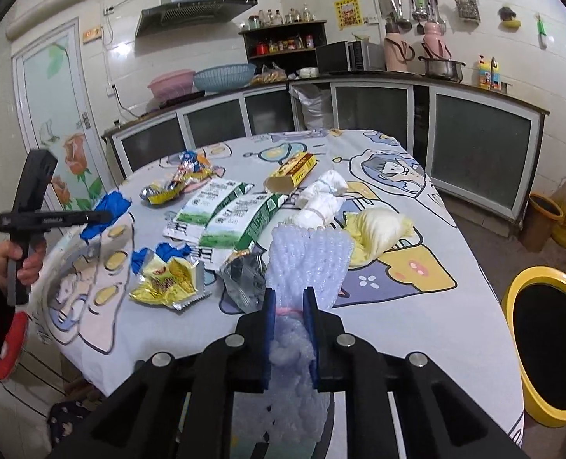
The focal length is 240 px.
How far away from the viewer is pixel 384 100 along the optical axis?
46.52 inches

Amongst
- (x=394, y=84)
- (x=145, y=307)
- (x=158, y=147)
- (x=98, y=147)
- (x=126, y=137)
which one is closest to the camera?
(x=145, y=307)

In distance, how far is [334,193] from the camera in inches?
14.09

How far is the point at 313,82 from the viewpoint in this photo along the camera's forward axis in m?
1.515

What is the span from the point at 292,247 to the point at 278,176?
0.773ft

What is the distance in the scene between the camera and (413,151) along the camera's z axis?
3.975 ft

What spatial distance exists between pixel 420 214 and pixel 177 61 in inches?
87.01

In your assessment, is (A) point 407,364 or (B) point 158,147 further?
(B) point 158,147

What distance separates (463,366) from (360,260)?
0.152 metres

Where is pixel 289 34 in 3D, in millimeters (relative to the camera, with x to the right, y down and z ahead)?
(55, -1977, 1820)

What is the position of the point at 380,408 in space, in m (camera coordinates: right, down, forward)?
(0.026, 0.048, 0.047)

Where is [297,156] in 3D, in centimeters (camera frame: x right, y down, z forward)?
(2.8, -13.6, 43.2)

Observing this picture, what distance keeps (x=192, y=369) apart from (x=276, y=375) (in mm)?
38

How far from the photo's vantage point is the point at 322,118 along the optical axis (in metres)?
1.667

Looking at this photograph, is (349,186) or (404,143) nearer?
(349,186)

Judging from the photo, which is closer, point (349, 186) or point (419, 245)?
point (419, 245)

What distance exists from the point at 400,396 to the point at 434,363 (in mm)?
16

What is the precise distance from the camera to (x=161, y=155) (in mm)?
1372

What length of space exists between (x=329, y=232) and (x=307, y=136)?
1.950 ft

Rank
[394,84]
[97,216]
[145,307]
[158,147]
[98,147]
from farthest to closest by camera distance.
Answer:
1. [98,147]
2. [158,147]
3. [394,84]
4. [97,216]
5. [145,307]

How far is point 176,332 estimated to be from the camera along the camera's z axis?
7.60 inches

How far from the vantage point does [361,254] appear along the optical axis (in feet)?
0.807

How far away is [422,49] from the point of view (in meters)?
1.081
